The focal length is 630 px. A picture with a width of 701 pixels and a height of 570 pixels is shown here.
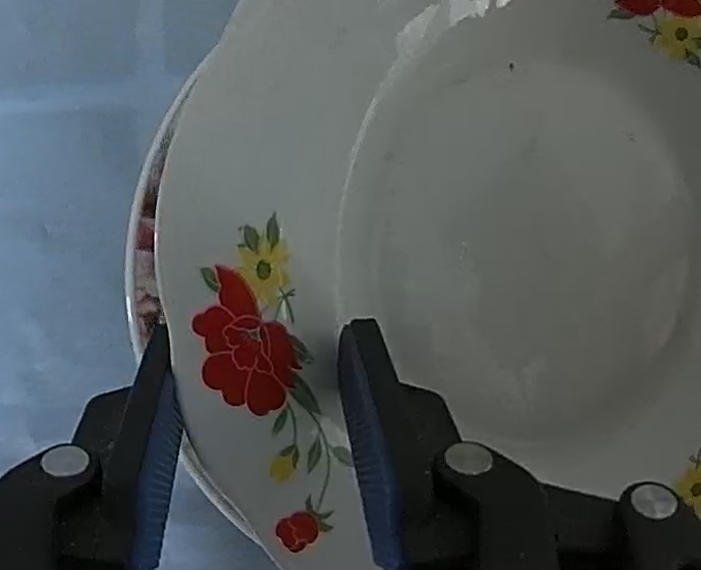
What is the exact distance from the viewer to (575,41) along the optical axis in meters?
0.138

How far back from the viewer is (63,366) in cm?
17.5

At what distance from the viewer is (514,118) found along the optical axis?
0.140 metres

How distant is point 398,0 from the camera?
0.389 ft

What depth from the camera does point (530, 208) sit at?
144 mm

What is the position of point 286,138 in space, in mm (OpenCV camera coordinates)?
(-12, -27, 115)

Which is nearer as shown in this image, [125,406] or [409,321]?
[125,406]

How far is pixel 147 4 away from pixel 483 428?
167 millimetres

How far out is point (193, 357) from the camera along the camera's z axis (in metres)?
0.105

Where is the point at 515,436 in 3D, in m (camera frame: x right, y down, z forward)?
(0.041, 0.038, 0.148)

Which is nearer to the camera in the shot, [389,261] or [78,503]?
[78,503]

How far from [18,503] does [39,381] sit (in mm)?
119

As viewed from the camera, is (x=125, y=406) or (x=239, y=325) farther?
(x=239, y=325)

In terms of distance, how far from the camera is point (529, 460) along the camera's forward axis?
0.147 meters

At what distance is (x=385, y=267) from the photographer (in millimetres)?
138

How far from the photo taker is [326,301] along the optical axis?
129 mm

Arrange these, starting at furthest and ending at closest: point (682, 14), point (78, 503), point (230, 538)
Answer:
point (230, 538) → point (682, 14) → point (78, 503)

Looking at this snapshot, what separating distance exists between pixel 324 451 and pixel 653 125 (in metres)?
0.114

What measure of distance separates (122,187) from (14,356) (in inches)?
2.50

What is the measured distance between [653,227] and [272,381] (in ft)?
0.342

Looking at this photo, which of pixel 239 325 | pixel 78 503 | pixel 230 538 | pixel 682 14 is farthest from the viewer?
pixel 230 538

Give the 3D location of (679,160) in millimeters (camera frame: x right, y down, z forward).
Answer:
(89, -29, 149)

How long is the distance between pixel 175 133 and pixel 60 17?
0.127 metres
